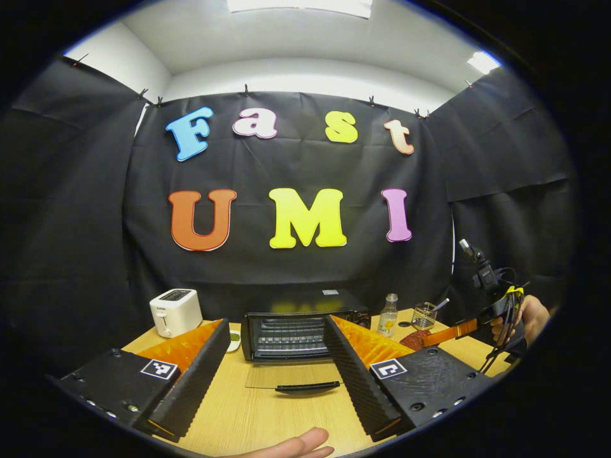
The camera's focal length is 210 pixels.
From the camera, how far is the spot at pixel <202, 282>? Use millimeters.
Roughly 736 mm

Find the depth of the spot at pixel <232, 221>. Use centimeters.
Roughly 79.7 cm

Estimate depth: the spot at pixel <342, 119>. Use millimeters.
Roughly 954 mm

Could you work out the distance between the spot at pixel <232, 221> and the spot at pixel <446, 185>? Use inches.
Roughly 46.8 in

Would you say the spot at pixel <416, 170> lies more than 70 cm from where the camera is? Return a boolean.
True

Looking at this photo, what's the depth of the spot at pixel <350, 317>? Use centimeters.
Roughly 44.9 cm

